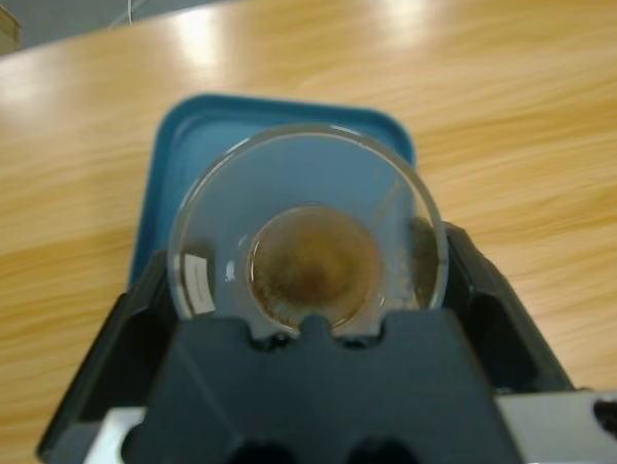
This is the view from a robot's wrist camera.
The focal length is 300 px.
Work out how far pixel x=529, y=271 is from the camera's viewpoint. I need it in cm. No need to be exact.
Approximately 19 centimeters

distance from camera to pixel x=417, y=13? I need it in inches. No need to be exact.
Approximately 9 inches

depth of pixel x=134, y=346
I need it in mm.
Approximately 79 millimeters

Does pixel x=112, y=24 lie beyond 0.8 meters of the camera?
Yep

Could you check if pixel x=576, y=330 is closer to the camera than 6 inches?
Nope

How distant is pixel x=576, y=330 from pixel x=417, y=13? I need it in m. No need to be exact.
Approximately 0.24 meters

